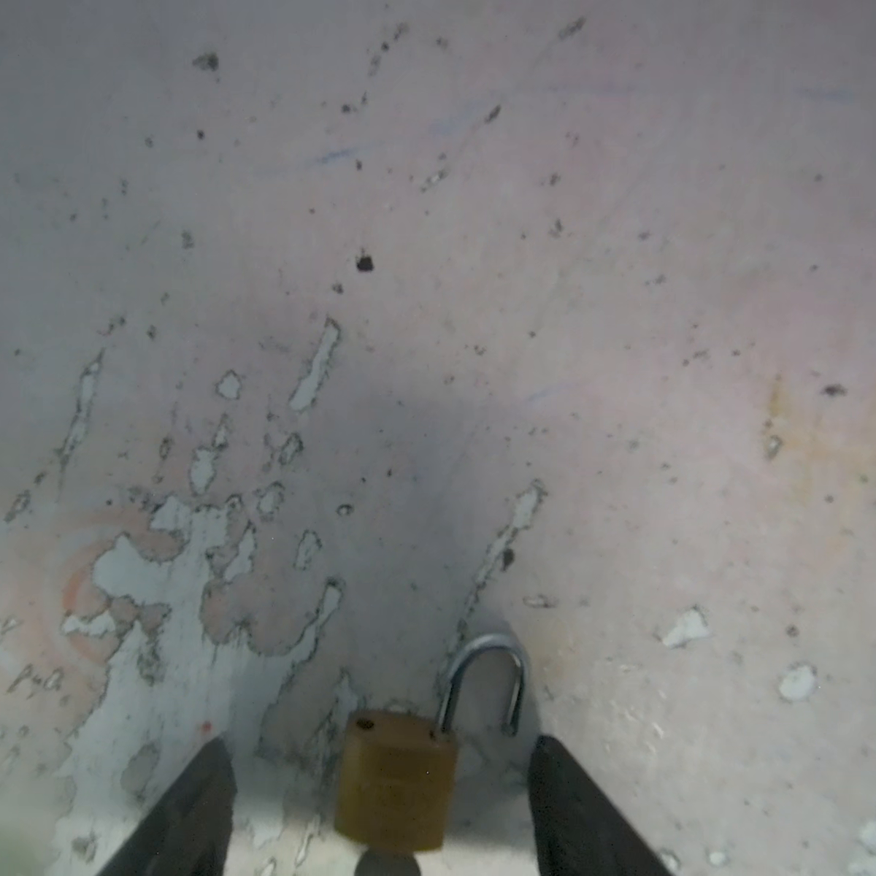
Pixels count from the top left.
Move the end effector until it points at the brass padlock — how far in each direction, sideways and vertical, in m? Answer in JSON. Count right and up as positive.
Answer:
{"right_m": 0.005, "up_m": 0.009}
